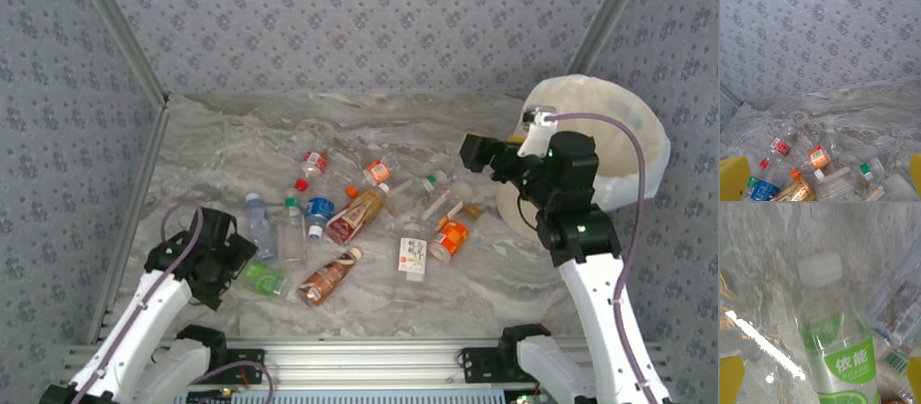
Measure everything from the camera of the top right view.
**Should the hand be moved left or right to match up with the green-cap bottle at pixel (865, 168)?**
right

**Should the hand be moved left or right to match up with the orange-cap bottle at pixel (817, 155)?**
left

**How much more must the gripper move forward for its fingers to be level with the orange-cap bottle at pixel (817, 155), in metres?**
0.259 metres

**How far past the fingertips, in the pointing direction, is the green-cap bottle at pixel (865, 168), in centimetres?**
19.8 centimetres

